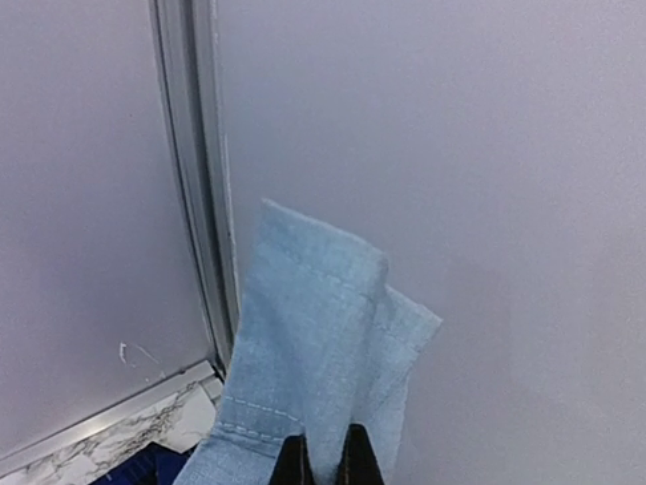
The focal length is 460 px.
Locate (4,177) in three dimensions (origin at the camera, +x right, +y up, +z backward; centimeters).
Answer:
(-21.2, 4.2, -25.2)

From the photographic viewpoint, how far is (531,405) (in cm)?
16.0

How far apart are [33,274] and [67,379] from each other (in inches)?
6.04

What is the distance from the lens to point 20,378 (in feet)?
1.20

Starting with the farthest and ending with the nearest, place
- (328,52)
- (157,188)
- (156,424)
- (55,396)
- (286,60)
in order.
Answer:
(156,424)
(55,396)
(157,188)
(286,60)
(328,52)

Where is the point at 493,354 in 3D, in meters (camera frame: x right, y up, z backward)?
(0.067, -0.044, -0.169)

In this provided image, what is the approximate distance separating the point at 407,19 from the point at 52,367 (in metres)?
0.43

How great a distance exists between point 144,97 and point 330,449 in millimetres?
277

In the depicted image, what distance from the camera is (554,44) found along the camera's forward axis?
3.91 inches

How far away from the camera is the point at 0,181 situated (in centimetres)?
25.2

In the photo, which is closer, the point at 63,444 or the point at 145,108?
the point at 145,108

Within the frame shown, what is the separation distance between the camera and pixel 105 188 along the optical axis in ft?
1.03

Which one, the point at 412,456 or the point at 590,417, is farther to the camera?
the point at 412,456

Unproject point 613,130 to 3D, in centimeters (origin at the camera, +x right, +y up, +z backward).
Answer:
(7.3, 2.7, -9.6)

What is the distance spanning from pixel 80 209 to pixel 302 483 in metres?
0.30

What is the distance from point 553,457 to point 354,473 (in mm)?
131

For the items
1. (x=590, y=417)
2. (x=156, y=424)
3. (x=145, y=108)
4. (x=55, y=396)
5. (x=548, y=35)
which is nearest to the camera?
(x=548, y=35)

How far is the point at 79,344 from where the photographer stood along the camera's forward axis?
392 mm

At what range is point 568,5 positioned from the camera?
0.09m

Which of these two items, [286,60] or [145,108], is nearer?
[286,60]

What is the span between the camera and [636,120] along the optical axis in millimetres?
90

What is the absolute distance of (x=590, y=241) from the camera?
115mm

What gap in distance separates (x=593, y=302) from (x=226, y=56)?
0.775ft
